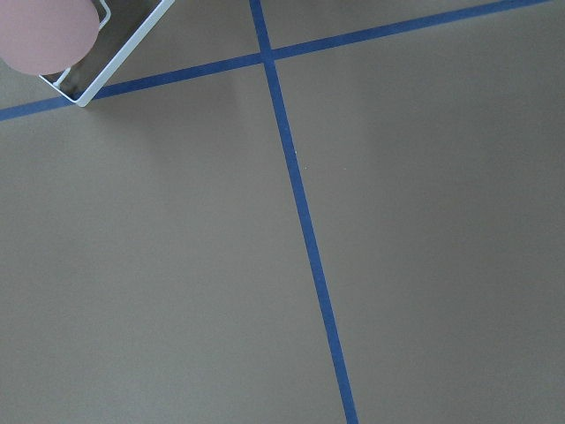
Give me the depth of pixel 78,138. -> approximately 362 millimeters
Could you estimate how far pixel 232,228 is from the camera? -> approximately 366 millimeters
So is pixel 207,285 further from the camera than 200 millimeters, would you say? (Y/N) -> Y
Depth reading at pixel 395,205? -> approximately 372 millimeters
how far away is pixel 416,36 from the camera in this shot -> approximately 376 millimeters
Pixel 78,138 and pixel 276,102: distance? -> approximately 179 millimeters
